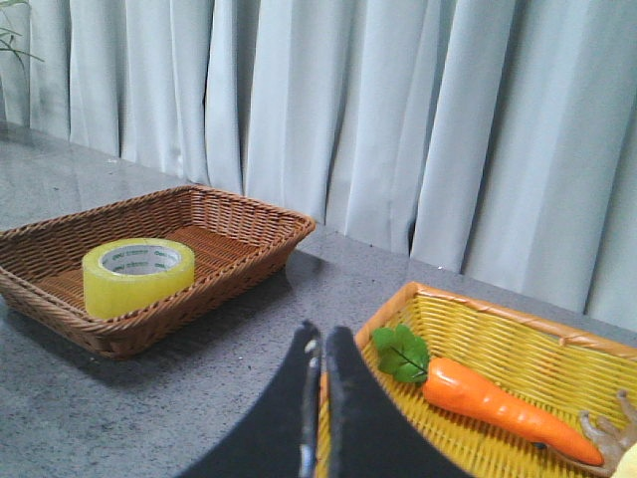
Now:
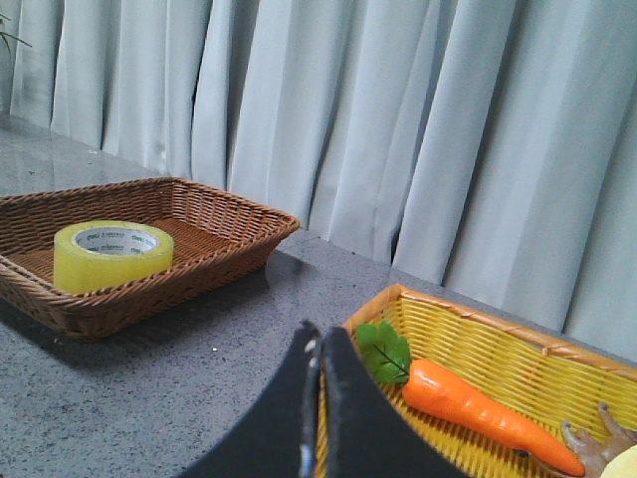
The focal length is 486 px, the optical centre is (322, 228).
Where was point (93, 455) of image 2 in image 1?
[133, 471]
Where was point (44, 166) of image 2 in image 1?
[67, 181]
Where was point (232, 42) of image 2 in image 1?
[236, 44]
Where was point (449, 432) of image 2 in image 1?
[469, 427]
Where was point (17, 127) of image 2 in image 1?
[38, 142]
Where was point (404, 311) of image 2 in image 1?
[421, 308]
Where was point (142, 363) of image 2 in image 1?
[173, 377]
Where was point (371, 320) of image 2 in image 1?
[388, 322]
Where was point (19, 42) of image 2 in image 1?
[31, 57]
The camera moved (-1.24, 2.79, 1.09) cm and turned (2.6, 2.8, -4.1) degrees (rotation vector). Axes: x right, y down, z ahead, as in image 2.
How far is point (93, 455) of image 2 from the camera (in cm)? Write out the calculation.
Same point in image 1: (133, 471)
Lens distortion: small
Corrected for the turn = (133, 471) rotated by (-2.6, -2.8, 4.1) degrees = (82, 489)
Disparity in y = 489 - 455 = 34 px
Pixels from centre = 489 - 228 = 261 px
Depth = (focal length × move down - pixels from centre × move ahead) / disparity = (486 × 2.79 - 261 × 1.09) / 34 = (1355.94 - 284.49) / 34 = 1071.45 / 34 = 31.5 cm
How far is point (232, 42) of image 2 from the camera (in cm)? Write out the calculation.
Same point in image 1: (236, 44)
Lens distortion: small
Corrected for the turn = (236, 44) rotated by (-2.6, -2.8, 4.1) degrees = (225, 61)
Disparity in y = 61 - 42 = 19 px
Pixels from centre = 61 - 228 = -167 px
Depth = (focal length × move down - pixels from centre × move ahead) / disparity = (486 × 2.79 - (-167) × 1.09) / 19 = (1355.94 - (-182.03)) / 19 = 1537.97 / 19 = 80.9 cm
